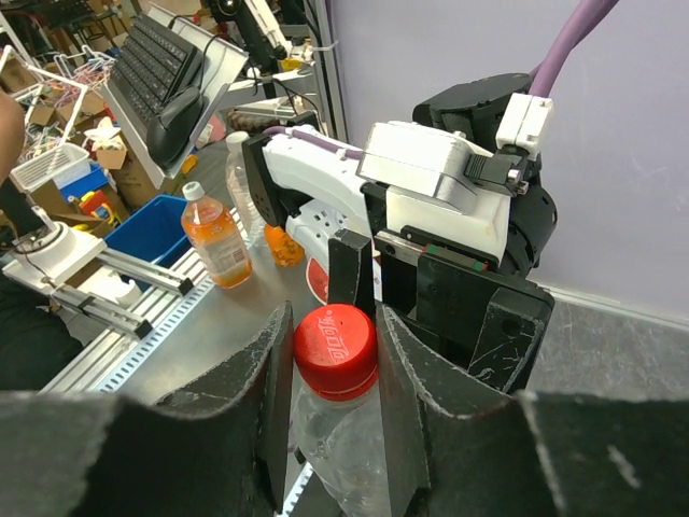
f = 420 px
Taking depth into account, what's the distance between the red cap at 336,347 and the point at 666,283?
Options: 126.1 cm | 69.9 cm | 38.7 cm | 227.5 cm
69.9 cm

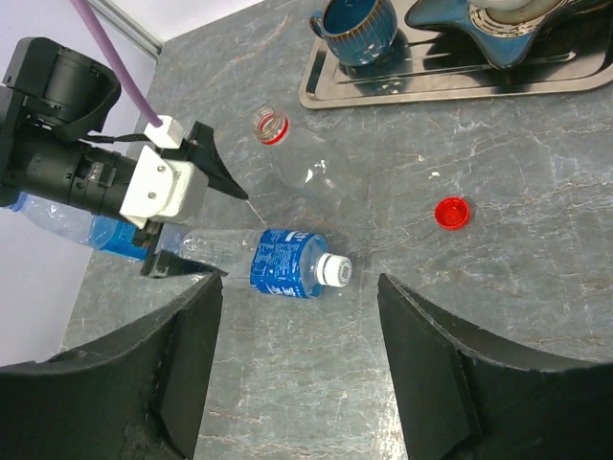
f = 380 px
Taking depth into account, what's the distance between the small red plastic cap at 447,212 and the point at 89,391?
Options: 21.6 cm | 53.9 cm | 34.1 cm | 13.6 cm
34.1 cm

